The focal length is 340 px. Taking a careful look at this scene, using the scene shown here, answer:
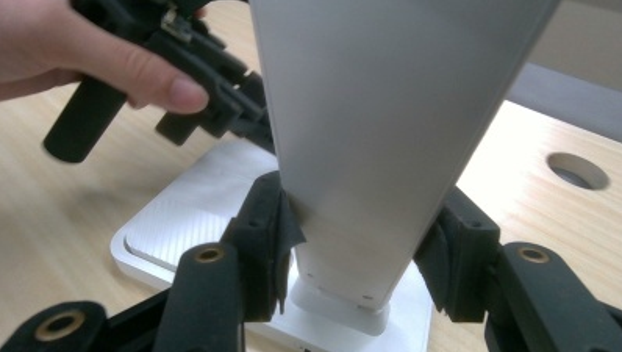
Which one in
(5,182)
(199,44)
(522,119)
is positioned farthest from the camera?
(522,119)

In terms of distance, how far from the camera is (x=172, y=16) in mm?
189

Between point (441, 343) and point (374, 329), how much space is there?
45 millimetres

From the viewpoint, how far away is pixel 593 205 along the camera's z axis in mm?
257

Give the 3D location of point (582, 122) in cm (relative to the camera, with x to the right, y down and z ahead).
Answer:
(136.1, -26.7, 165.9)

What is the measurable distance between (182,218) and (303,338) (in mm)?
104

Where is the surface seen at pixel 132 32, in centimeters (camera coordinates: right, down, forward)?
(-8.2, -6.6, 15.7)

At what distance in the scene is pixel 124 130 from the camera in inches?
11.05

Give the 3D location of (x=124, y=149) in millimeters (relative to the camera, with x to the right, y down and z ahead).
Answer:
(-143, -21, 264)

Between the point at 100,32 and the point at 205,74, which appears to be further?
the point at 205,74

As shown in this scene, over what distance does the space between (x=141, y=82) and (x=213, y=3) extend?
0.442 meters

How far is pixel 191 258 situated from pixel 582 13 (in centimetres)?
154.2

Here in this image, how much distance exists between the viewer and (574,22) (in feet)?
3.813

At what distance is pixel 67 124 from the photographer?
20.5 cm

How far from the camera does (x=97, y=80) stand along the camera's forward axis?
18.9 centimetres

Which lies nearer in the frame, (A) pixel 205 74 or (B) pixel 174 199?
(A) pixel 205 74

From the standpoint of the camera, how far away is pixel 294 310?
0.165m

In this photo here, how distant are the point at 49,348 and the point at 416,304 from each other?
158 millimetres

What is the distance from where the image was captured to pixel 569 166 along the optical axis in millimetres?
305

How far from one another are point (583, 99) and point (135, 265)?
92.75 inches

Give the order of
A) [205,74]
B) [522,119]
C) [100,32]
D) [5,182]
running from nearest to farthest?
1. [100,32]
2. [205,74]
3. [5,182]
4. [522,119]

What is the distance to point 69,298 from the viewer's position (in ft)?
0.578

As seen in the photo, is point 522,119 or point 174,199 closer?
point 174,199
